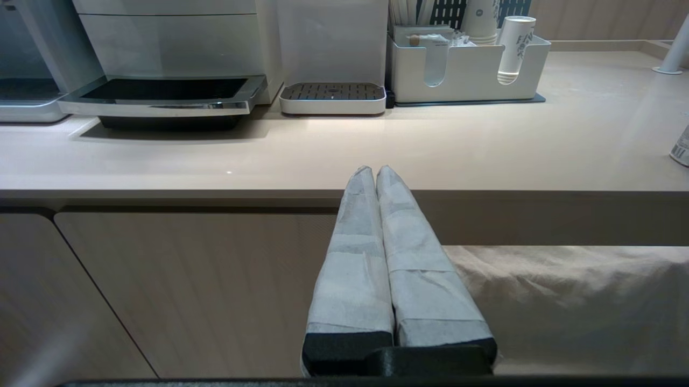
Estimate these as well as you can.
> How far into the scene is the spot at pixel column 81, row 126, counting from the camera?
0.601m
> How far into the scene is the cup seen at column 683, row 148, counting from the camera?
0.476m
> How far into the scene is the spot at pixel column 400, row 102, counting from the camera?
0.661m
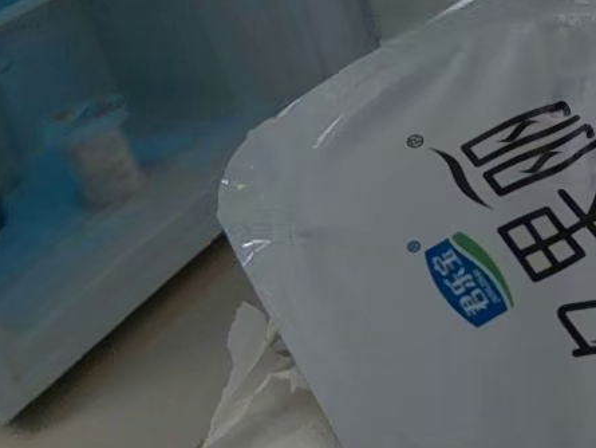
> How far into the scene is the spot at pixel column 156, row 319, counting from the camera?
0.653m
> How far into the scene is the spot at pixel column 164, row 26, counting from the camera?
0.803m
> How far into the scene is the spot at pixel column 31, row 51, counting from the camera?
0.815m
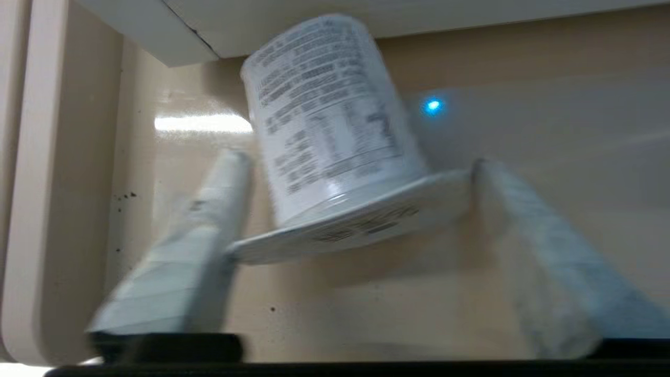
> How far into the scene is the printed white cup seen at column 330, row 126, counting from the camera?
0.093m
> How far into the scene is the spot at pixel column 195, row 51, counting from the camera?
0.121m
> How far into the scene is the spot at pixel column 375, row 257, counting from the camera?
0.132m
